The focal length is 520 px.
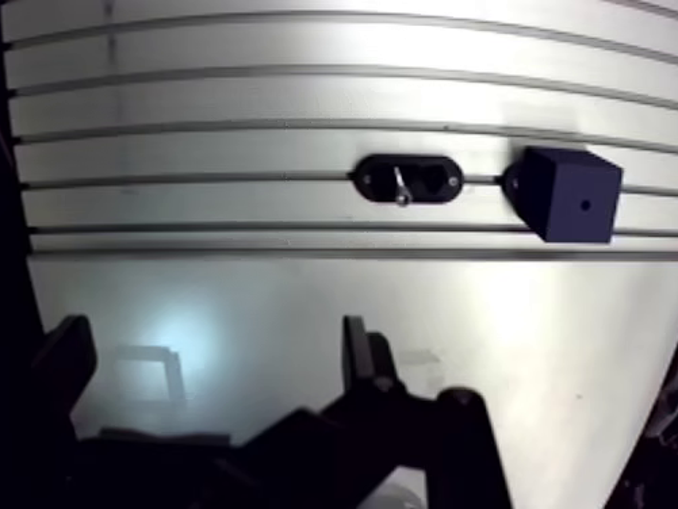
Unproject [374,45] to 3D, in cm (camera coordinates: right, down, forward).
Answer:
(3.3, -18.8, 43.9)

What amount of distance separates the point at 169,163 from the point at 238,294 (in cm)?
14.8

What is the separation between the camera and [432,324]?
547mm

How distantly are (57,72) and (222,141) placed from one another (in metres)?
0.182

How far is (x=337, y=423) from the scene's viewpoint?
10.6cm

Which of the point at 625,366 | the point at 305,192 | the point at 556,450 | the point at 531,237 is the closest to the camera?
the point at 305,192

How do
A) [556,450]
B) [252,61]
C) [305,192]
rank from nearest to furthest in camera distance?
[252,61]
[305,192]
[556,450]

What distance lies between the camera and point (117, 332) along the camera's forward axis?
0.524m

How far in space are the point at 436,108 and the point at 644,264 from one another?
0.311 meters

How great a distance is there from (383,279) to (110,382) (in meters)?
0.336

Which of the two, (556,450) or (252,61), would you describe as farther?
(556,450)

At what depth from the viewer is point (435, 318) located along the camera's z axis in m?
0.546

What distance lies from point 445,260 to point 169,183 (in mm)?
284

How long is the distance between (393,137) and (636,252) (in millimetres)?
322

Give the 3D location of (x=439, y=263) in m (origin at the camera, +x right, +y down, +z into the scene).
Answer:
(0.101, 0.009, 0.519)

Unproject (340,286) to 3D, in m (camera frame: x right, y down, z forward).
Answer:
(0.001, 0.032, 0.521)

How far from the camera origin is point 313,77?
1.473 feet

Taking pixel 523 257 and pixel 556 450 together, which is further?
pixel 556 450

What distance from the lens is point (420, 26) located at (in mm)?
434

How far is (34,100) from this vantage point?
434mm

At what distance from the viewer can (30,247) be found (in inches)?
19.57

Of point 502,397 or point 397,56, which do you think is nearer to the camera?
point 397,56

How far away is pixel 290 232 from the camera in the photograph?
0.507 m
